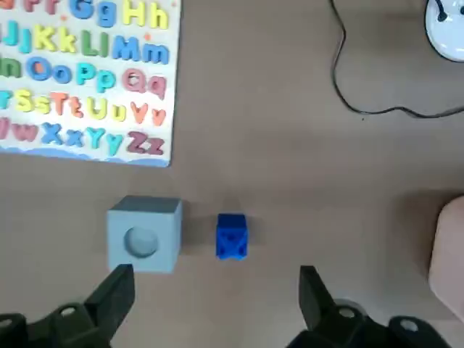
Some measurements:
would the blue toy be more than 10 cm across
(yes/no)

No.

Quick check: how far is the blue toy near (232, 235) from the grey block near (144, 234)?

12.5 cm.

Depth to the blue toy, please.

40.3 cm.

